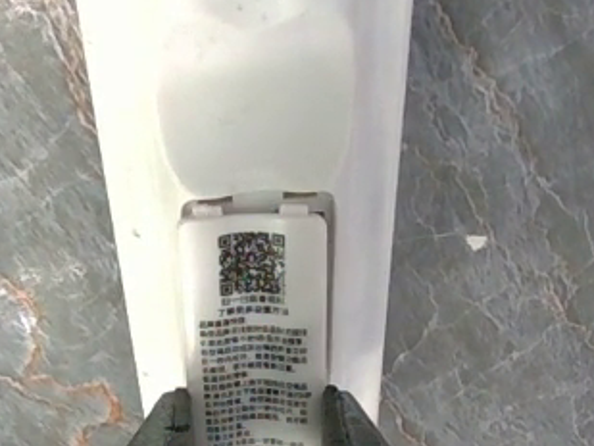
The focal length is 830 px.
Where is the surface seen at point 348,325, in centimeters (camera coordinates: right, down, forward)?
(0.9, 1.9, 14.8)

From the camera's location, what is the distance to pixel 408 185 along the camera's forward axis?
0.161 meters

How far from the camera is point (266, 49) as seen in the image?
12.1 cm

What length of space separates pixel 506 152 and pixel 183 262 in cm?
6.5

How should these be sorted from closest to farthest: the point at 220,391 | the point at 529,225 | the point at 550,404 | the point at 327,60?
the point at 327,60 → the point at 220,391 → the point at 529,225 → the point at 550,404

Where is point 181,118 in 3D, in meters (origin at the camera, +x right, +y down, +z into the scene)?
(-0.017, -0.015, 0.125)

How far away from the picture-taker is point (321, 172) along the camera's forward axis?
5.18 inches

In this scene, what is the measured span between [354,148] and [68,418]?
0.098 meters

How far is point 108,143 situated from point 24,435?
9.0 centimetres

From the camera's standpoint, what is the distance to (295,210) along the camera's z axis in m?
0.133

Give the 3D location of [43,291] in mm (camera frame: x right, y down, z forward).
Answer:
(-51, 14, 164)

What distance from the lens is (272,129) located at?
0.127 metres

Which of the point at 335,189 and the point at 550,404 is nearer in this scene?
the point at 335,189

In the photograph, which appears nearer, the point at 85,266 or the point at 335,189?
the point at 335,189

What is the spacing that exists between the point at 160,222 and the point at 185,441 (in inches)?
1.47

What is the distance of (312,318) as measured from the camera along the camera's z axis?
142mm

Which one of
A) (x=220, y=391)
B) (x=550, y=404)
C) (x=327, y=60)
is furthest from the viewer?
(x=550, y=404)

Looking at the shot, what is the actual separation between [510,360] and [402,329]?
0.028 meters

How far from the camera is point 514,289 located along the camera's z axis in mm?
178

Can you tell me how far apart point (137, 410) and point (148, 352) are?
4.1 centimetres

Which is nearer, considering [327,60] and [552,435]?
[327,60]

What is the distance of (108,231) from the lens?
6.22 inches

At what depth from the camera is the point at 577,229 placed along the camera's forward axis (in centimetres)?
17.1
